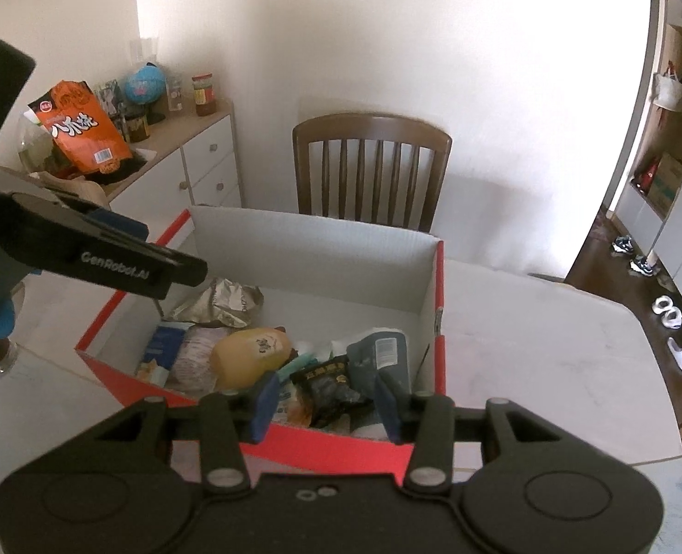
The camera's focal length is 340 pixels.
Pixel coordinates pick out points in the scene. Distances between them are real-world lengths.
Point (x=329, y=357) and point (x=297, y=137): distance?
That's roughly 74.7 cm.
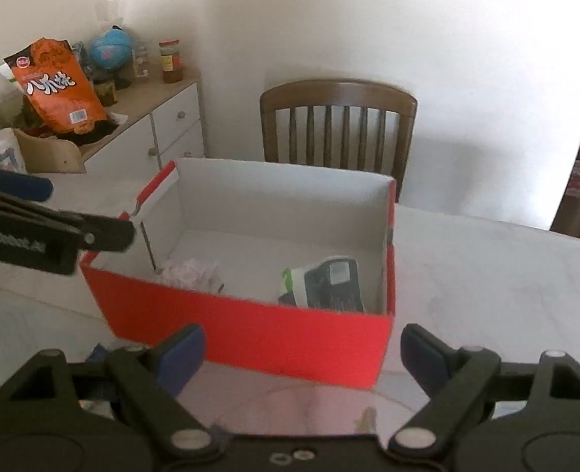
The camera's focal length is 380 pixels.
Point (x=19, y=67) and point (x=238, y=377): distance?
That's roughly 72.4 cm.
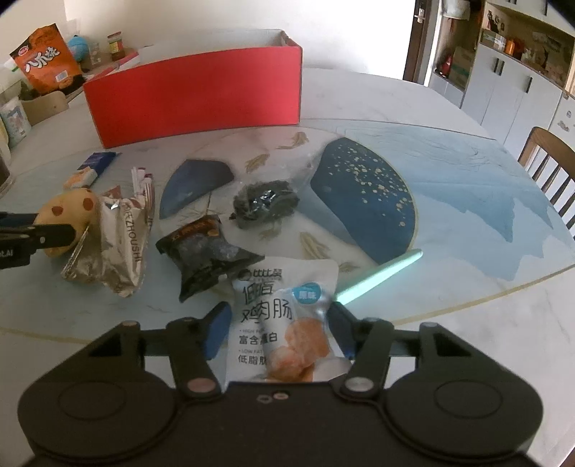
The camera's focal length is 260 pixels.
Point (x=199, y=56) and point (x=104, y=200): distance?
That's roughly 18.9 cm.
